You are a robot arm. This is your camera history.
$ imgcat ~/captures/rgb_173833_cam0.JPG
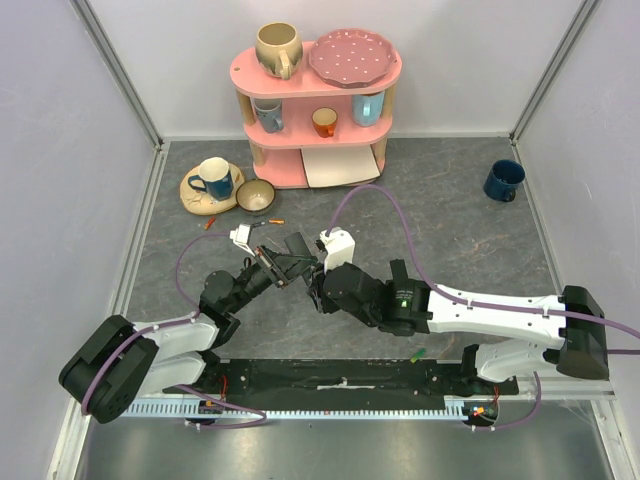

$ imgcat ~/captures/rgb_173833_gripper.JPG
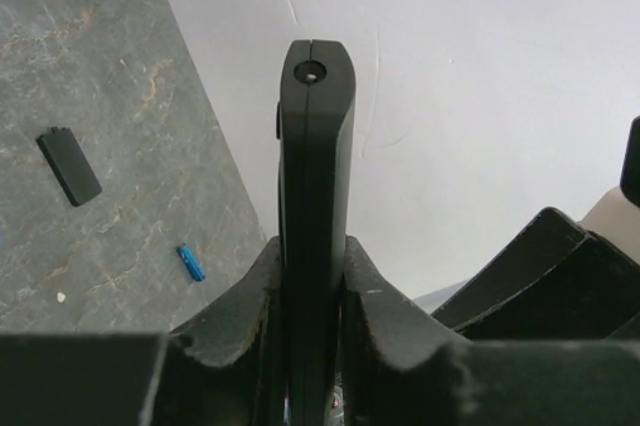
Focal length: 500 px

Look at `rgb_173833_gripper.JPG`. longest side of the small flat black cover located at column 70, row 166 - 5.9 centimetres
